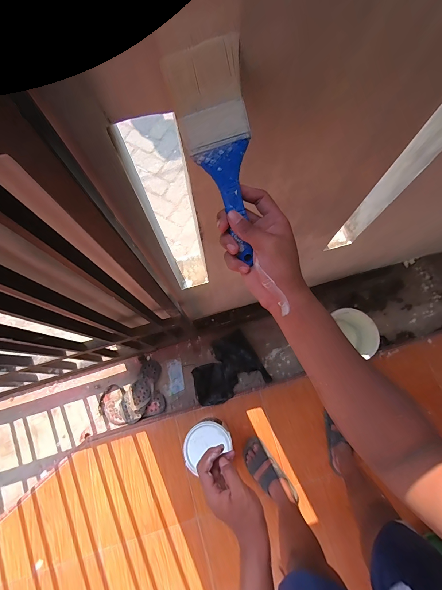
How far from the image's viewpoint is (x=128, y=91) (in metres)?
0.278

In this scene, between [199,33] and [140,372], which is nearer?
[199,33]

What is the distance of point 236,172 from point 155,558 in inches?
55.52

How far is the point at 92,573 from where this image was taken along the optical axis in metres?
1.058

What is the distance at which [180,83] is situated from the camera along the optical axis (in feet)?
0.891

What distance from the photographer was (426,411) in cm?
120.9

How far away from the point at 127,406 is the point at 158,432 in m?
0.180

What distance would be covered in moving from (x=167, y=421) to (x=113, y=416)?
0.252 m

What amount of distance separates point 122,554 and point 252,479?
575 mm

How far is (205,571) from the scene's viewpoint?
1053 millimetres

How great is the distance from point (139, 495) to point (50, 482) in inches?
15.13

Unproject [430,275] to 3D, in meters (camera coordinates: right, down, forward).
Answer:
(1.079, -0.099, 1.416)

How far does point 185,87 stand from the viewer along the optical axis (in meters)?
0.274

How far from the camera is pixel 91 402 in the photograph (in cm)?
127.7

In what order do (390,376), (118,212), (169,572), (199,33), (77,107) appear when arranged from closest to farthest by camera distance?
(199,33), (77,107), (118,212), (169,572), (390,376)

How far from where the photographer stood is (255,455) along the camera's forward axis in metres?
1.134

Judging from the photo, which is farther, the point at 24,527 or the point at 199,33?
the point at 24,527

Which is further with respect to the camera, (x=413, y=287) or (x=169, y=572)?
(x=413, y=287)

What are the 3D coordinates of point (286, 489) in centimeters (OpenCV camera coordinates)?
(25.1, 74.0, 104.4)

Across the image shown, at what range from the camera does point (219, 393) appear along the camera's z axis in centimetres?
123.5

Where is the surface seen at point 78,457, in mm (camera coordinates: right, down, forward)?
(-615, 700, 1185)

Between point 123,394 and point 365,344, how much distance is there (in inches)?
43.90

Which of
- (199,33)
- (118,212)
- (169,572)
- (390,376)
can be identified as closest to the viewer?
(199,33)
